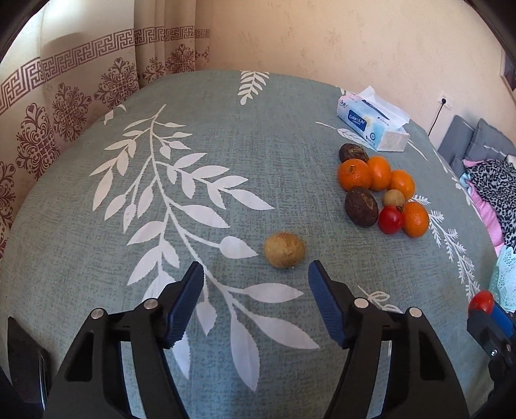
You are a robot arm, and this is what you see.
When handing tools across in bottom-to-top image order, which of the partly hidden small brown fruit at x=285, y=249 or the dark brown fruit at x=350, y=150 passes over first?
Answer: the partly hidden small brown fruit
If a camera held a short fixed distance away must tile images to capture a whole object, which of the tissue box at x=375, y=120 or the partly hidden small brown fruit at x=285, y=249 would need more tiles?
Answer: the tissue box
Set down on a tray, which would leave less free space on it, the partly hidden small brown fruit at x=285, y=249 or the tissue box at x=375, y=120?
Answer: the tissue box
Sorting by position in the frame with the highest in the image listed first, which of the dark brown fruit at x=350, y=150 or the partly hidden small brown fruit at x=285, y=249 comes first?
Answer: the dark brown fruit
